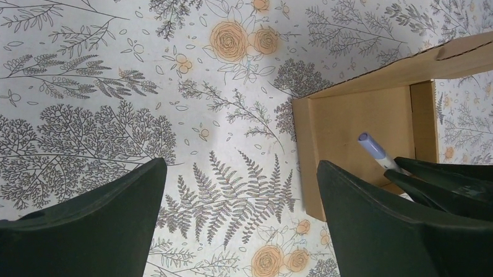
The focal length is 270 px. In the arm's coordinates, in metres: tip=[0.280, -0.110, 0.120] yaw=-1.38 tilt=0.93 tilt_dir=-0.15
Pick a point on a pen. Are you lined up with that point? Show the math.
Pen: at (374, 151)
Where the gripper would land if it went straight down: (196, 149)
Gap right in the image ≈ 0.155 m
Gap up in the image ≈ -0.003 m
Image right, in the arm's axes = (cos(yaw), sin(yaw)) = (cos(-1.38), sin(-1.38)) = (0.190, -0.982)
Image up, in the arm's axes = (-sin(yaw), cos(yaw)) = (0.982, 0.190)
Move = gap right · image right + gap up · image up = 0.155 · (0.190, -0.982) + (-0.003) · (0.982, 0.190) = (0.027, -0.153) m
Target = tip + move = (0.280, -0.110) + (0.027, -0.153) = (0.307, -0.263) m
Length of the move = √(0.027² + (-0.153)²) = 0.155 m
Lined up (within 0.02 m)? 0.155 ≥ 0.02, so no
